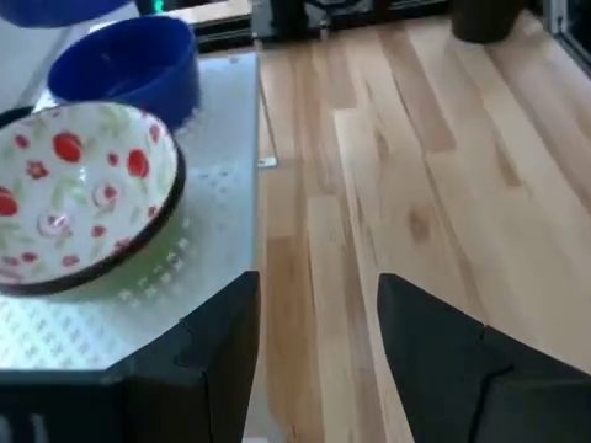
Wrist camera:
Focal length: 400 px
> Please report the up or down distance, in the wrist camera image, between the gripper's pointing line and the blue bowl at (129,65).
2.7 inches up
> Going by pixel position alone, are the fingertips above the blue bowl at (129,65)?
no
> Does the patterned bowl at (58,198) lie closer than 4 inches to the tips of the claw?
no
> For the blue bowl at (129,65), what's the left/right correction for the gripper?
6.2 inches to the left
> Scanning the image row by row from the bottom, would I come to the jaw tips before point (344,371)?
no
